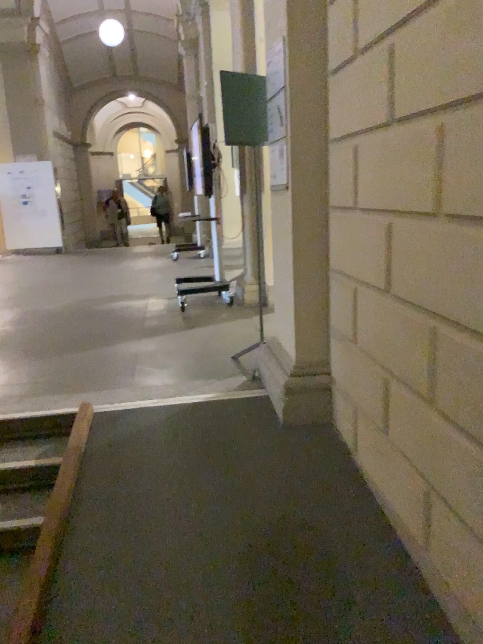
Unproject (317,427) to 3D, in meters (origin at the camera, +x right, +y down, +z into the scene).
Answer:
(0.39, 0.57, 2.72)

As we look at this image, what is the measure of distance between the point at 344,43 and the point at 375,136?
49 centimetres

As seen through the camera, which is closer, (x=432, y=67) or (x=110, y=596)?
(x=432, y=67)

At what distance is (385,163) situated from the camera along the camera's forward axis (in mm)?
1798

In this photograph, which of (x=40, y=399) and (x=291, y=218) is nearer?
(x=291, y=218)

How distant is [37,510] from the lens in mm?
2518

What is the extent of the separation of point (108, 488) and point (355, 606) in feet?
3.69

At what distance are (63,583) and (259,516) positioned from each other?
741 millimetres

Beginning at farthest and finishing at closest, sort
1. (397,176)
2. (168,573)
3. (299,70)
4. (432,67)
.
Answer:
(299,70) → (168,573) → (397,176) → (432,67)

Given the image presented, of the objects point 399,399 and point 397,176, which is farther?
point 399,399

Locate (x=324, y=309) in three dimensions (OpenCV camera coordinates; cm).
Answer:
(42, -3, 266)

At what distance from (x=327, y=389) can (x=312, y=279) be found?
58 cm

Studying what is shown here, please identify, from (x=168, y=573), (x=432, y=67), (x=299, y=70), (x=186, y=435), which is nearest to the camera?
(x=432, y=67)

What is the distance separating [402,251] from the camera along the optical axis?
5.67ft

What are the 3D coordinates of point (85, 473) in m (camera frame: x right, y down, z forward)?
(-0.69, 0.70, 2.40)

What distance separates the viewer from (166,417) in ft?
9.53

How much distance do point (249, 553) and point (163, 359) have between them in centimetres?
208

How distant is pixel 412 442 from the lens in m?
1.76

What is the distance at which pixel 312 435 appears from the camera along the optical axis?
2656mm

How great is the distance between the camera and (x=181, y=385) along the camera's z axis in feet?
11.0

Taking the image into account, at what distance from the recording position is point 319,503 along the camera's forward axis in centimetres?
216

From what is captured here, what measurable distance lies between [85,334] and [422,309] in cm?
350

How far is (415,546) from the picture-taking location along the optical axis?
1825mm
